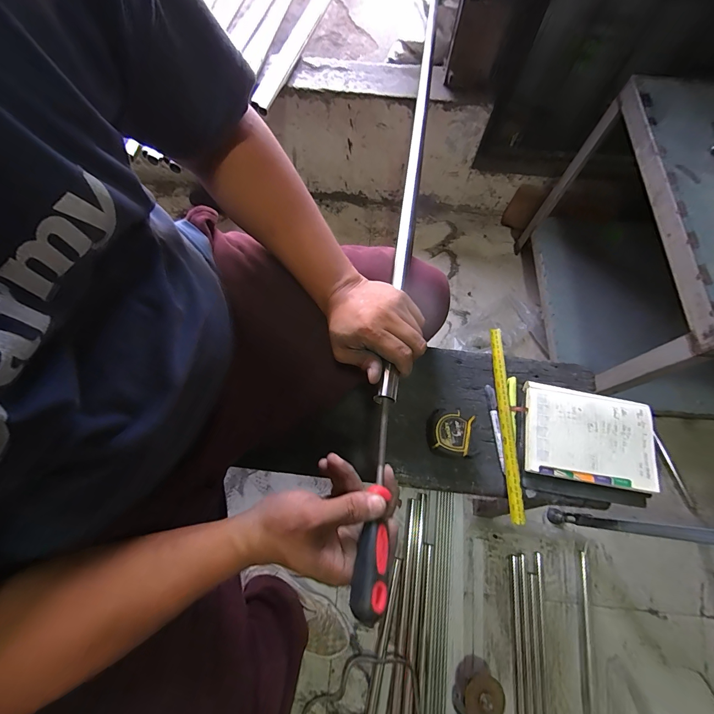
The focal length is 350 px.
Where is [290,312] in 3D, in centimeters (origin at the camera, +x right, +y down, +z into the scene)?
(-8.8, -5.9, 45.4)

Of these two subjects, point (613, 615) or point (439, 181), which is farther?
point (439, 181)

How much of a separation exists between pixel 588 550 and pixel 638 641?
7.87 inches

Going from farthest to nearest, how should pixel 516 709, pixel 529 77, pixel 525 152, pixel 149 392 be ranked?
pixel 525 152 > pixel 529 77 > pixel 516 709 > pixel 149 392

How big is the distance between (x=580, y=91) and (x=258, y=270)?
3.522 feet

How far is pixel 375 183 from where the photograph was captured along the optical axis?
3.953ft

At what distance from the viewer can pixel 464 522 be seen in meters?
0.901

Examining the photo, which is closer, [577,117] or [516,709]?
[516,709]

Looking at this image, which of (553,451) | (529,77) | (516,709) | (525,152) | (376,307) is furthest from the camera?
(525,152)

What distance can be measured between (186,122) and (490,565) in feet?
3.393

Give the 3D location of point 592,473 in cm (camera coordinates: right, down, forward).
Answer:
(37.5, 18.5, 55.2)

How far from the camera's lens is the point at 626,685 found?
0.777 metres

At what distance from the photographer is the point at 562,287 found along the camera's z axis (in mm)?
989

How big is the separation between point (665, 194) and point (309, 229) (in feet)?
2.091

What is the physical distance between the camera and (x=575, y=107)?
0.973 metres

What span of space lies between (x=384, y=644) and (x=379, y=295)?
2.771 ft

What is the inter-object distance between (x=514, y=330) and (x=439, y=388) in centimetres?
58.8

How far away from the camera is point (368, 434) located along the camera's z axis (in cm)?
56.8

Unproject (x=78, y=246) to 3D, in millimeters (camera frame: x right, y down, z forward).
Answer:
(-176, -70, 219)

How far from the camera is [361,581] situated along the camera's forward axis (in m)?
0.298

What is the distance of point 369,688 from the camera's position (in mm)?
779

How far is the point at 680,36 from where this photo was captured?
79.0 centimetres

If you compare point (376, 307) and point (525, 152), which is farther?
point (525, 152)
